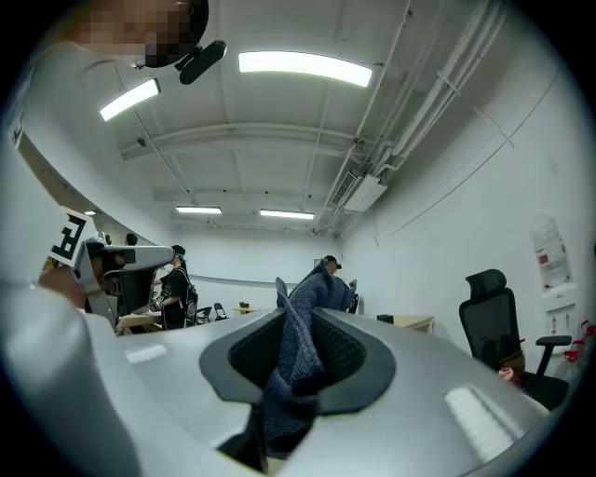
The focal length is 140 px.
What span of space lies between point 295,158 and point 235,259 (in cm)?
333.0

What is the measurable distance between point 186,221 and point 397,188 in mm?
5783

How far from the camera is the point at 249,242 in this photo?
4.363m

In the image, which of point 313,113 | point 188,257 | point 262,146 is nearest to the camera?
point 313,113

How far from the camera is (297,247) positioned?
4530 mm

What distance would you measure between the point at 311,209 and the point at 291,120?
2372 millimetres

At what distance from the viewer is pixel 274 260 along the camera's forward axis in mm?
4292

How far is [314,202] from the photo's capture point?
368.3 cm

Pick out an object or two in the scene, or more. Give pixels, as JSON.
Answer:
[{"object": "cloth", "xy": [296, 373]}]

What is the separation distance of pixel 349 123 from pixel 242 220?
3736 millimetres

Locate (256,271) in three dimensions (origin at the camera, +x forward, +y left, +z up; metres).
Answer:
(4.110, 1.257, -1.028)

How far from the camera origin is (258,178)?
9.614 feet

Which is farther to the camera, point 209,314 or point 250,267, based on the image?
point 250,267

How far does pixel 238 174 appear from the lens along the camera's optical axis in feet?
9.163

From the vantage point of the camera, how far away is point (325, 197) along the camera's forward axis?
3.476 meters

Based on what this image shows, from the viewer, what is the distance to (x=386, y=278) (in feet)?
7.783

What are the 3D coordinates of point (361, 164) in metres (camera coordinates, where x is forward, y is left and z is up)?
(2.223, -1.141, 1.312)

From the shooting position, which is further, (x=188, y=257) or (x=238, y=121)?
(x=188, y=257)
